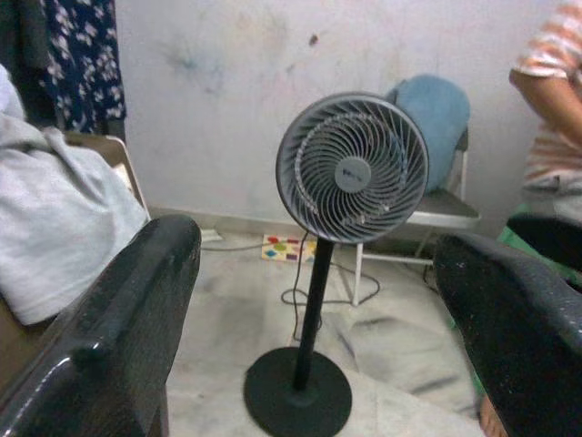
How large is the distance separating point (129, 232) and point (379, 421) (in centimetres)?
85.2

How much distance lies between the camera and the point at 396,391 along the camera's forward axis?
3.489 feet

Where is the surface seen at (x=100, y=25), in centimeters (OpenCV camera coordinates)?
(-60.7, -60.3, 115.1)

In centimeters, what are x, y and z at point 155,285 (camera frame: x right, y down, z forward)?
(-2.5, 1.2, 6.7)

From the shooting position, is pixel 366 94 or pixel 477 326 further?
pixel 366 94

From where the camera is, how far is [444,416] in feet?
3.326

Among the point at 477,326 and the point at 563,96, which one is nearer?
the point at 477,326

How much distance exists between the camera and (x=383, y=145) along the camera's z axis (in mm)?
649

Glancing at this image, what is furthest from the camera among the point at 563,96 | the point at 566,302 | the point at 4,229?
the point at 563,96

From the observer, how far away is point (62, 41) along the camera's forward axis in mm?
935

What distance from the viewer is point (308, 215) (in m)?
0.684

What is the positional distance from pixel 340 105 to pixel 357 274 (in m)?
0.844

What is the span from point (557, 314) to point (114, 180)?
0.475 metres

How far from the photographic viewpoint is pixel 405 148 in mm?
648

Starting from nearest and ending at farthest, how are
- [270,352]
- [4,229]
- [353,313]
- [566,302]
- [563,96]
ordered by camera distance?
[566,302] → [4,229] → [563,96] → [270,352] → [353,313]

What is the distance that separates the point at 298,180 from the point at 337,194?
2.96 inches

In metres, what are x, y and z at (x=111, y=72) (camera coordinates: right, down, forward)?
(-0.602, -0.481, 1.212)

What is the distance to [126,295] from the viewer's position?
0.203 ft

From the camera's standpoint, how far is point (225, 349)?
109.6cm

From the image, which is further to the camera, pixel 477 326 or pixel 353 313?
pixel 353 313

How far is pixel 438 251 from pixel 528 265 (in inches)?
1.22

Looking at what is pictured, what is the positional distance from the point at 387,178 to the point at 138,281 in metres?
0.632

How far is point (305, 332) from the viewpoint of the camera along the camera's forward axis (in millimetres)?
918
